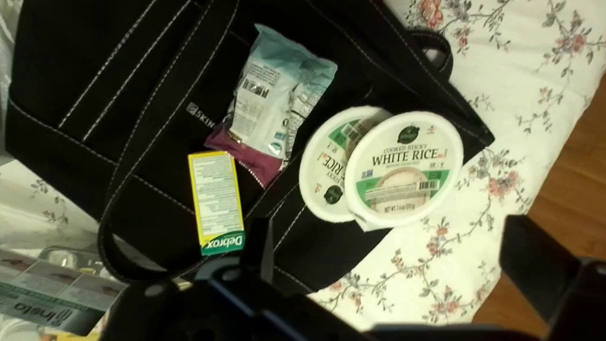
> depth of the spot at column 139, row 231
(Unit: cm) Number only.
47.6
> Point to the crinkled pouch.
column 270, row 96
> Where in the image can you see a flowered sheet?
column 540, row 71
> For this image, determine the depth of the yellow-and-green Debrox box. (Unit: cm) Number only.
43.9
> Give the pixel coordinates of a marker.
no marker in this image
